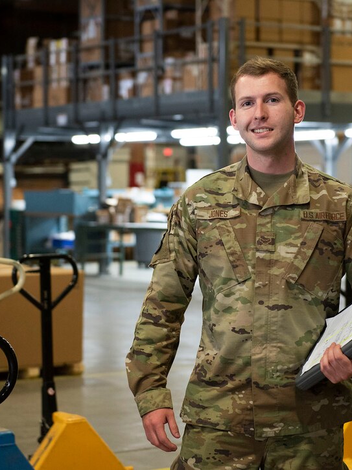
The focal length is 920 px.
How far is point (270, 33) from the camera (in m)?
14.000
